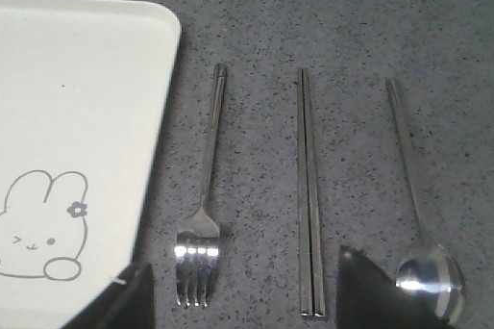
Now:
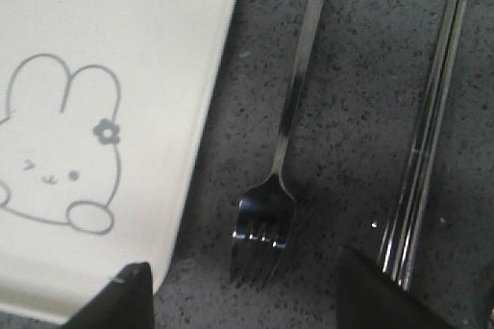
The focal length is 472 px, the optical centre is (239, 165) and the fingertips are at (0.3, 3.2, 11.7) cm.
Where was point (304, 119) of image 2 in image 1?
[221, 183]
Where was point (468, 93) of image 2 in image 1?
[329, 153]
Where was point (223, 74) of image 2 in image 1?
[159, 165]
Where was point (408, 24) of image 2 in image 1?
[278, 124]
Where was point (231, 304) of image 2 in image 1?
[181, 323]
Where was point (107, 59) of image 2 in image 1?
[78, 166]
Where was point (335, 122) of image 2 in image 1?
[243, 182]
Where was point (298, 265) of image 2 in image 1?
[234, 283]
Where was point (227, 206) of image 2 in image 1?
[171, 247]
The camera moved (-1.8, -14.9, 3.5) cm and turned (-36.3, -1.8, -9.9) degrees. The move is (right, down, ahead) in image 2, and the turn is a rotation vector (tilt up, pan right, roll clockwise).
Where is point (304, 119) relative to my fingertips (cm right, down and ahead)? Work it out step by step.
Match in image 1: (221, 183)
Lens distortion: small
Corrected for the turn = (221, 183) rotated by (36.3, 1.8, 9.9) degrees = (261, -156)
Disparity in y = -156 − 119 = -275 px
Pixels from centre = -156 − 165 = -321 px
Depth = (focal length × move down − pixels from centre × move ahead) ÷ disparity = (472 × (-14.9) − (-321) × 3.5) ÷ (-275) = (-7032.8 − (-1123.5)) ÷ (-275) = -5909.3 ÷ (-275) = 21.5 cm
Right of the camera = (x − centre x) × depth ÷ focal length = (304 − 239) × 21.5 ÷ 472 = 3.0 cm
Down from the camera = (y − centre y) × depth ÷ focal length = (119 − 165) × 21.5 ÷ 472 = -2.1 cm
Offset = (right, down, depth) − fingertips = (3.0, -2.1, 21.5) − (0.3, 3.2, 11.7) = (2.7, -5.3, 9.8) cm
Between the fingers? no
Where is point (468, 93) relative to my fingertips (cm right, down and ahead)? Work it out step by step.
Match in image 1: (329, 153)
Lens distortion: small
Corrected for the turn = (329, 153) rotated by (36.3, 1.8, 9.9) degrees = (401, -176)
Disparity in y = -176 − 93 = -269 px
Pixels from centre = -176 − 165 = -341 px
Depth = (focal length × move down − pixels from centre × move ahead) ÷ disparity = (472 × (-14.9) − (-341) × 3.5) ÷ (-269) = (-7032.8 − (-1193.5)) ÷ (-269) = -5839.3 ÷ (-269) = 21.7 cm
Right of the camera = (x − centre x) × depth ÷ focal length = (468 − 239) × 21.7 ÷ 472 = 10.5 cm
Down from the camera = (y − centre y) × depth ÷ focal length = (93 − 165) × 21.7 ÷ 472 = -3.3 cm
Offset = (right, down, depth) − fingertips = (10.5, -3.3, 21.7) − (0.3, 3.2, 11.7) = (10.2, -6.5, 10.0) cm
Between the fingers? no
